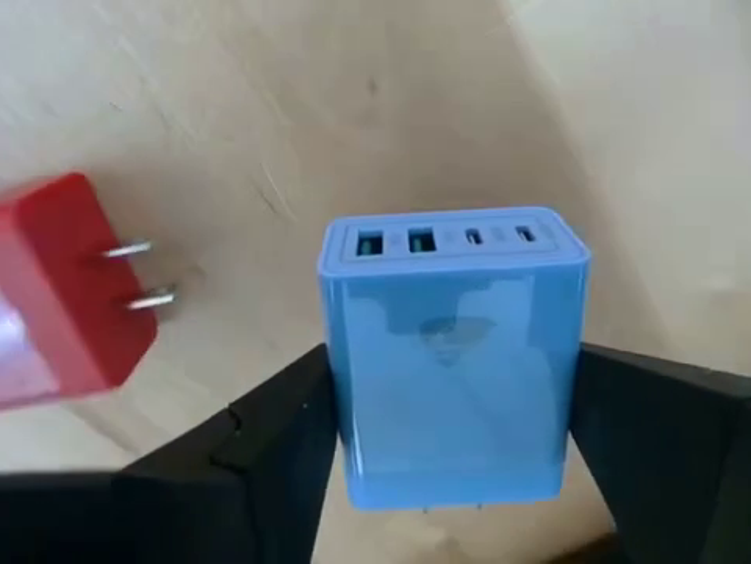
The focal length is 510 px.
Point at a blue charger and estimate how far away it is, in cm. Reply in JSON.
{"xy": [451, 359], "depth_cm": 9.0}
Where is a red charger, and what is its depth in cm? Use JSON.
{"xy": [11, 298], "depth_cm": 10.0}
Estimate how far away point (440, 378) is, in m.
0.091
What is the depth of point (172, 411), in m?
0.150
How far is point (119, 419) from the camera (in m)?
0.151
